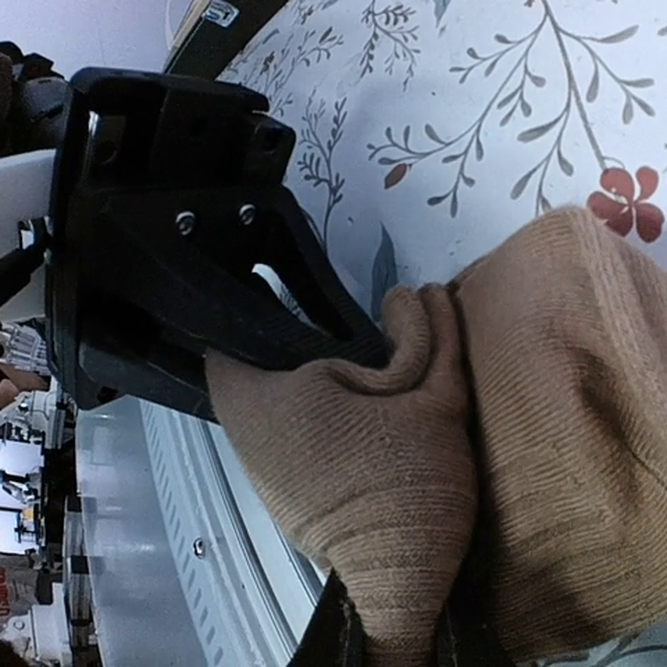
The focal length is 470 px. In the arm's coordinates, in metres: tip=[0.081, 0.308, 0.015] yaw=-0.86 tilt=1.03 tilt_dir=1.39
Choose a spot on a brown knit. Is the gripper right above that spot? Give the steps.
Brown knit: at (356, 457)
Going straight down, the gripper lands at: (439, 563)
Error right in the picture ≈ 0.014 m (measured parallel to the ground, though from here the point appears left of the landing spot)
Error up in the picture ≈ 0.025 m
Picture right, in the arm's axes = (cos(yaw), sin(yaw)) = (cos(-0.86), sin(-0.86)) = (0.652, -0.758)
Picture up, in the arm's axes = (-sin(yaw), cos(yaw)) = (0.758, 0.652)
Move = error right × picture right + error up × picture up = 0.014 × (0.652, -0.758) + 0.025 × (0.758, 0.652) = (0.028, 0.006) m
New position = tip + move = (0.081, 0.308) + (0.028, 0.006) = (0.109, 0.314) m
Distance to move = √(0.028² + 0.006²) = 0.029 m
Lined up (within 0.02 m)? 0.029 ≥ 0.02, so no
